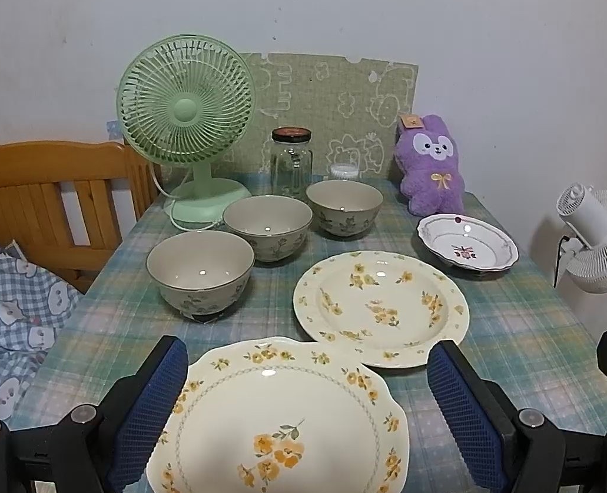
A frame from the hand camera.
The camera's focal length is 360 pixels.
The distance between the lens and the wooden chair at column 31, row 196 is 30 inches.
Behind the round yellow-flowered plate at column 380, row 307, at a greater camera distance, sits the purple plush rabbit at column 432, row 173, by 9 inches.
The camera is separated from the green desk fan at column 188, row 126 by 19 inches.
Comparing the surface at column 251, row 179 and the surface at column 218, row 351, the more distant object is the surface at column 251, row 179.
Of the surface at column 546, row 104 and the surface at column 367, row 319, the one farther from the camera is the surface at column 546, row 104.
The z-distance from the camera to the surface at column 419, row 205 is 26 inches.
